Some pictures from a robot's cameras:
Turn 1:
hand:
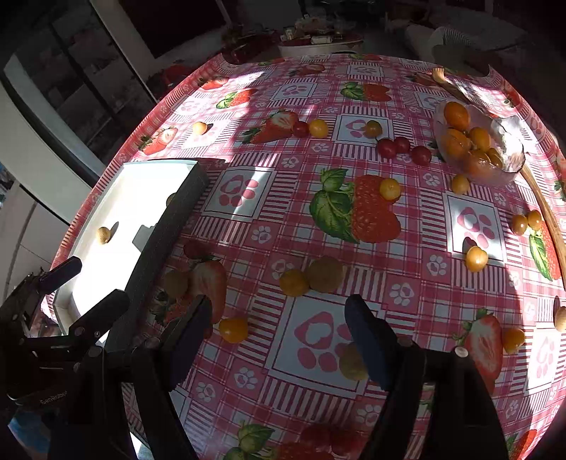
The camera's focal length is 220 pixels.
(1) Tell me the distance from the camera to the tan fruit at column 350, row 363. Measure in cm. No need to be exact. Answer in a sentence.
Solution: The tan fruit at column 350, row 363 is at a depth of 11 cm.
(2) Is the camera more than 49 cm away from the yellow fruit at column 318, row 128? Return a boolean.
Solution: false
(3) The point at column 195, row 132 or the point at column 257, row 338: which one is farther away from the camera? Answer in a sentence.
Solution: Depth comparison of the point at column 195, row 132 and the point at column 257, row 338: the farther is the point at column 195, row 132.
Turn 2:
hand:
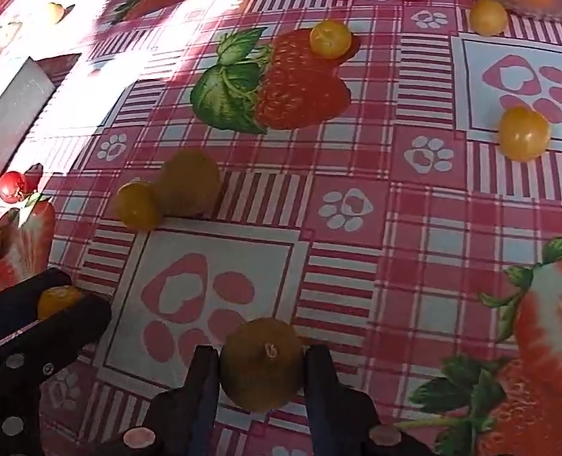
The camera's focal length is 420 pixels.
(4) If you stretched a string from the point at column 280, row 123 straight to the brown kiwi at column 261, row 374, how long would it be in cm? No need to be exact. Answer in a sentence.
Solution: The actual distance between the point at column 280, row 123 and the brown kiwi at column 261, row 374 is close to 11 cm.
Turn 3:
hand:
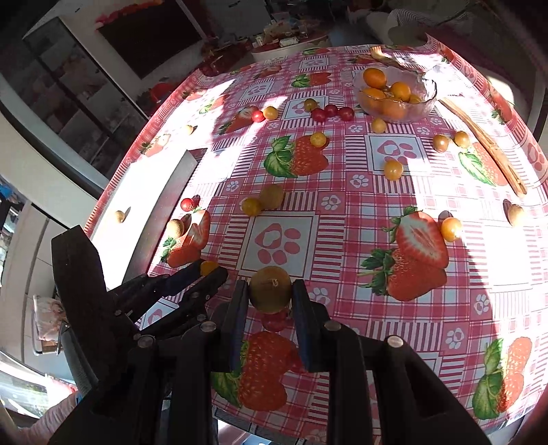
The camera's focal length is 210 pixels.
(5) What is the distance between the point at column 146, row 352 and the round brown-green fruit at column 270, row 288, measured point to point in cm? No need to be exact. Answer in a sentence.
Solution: Taking depth into account, the point at column 146, row 352 and the round brown-green fruit at column 270, row 288 are 7 cm apart.
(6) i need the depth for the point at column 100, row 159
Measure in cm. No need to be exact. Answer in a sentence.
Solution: The point at column 100, row 159 is at a depth of 135 cm.
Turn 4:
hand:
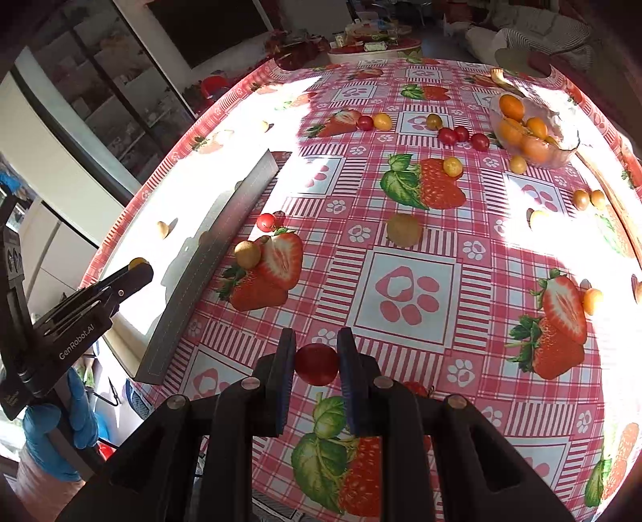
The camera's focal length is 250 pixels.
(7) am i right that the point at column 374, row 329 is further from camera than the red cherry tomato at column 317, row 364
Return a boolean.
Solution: true
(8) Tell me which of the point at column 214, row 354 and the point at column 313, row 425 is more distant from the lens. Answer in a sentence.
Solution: Ranking the point at column 214, row 354 and the point at column 313, row 425 by depth, the farther comes out as the point at column 214, row 354.
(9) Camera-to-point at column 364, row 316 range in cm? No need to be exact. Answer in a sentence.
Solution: From the viewpoint of this photo, the point at column 364, row 316 is 17 cm away.
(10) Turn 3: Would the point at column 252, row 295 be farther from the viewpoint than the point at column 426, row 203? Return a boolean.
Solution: false
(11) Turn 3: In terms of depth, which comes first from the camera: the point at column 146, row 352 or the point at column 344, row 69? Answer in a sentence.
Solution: Of the point at column 146, row 352 and the point at column 344, row 69, the lower depth value goes to the point at column 146, row 352.
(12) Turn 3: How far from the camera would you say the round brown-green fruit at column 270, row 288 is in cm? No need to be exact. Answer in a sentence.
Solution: From the lens, the round brown-green fruit at column 270, row 288 is about 11 cm away.
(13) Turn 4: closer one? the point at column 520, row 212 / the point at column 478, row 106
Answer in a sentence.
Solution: Comparing the point at column 520, row 212 with the point at column 478, row 106, the nearer to the camera is the point at column 520, row 212.
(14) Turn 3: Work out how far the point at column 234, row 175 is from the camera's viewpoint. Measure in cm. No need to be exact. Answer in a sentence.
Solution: The estimated depth of the point at column 234, row 175 from the camera is 28 cm.
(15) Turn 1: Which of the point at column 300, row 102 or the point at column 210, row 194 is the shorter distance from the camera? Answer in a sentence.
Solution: Of the point at column 300, row 102 and the point at column 210, row 194, the lower depth value goes to the point at column 210, row 194.
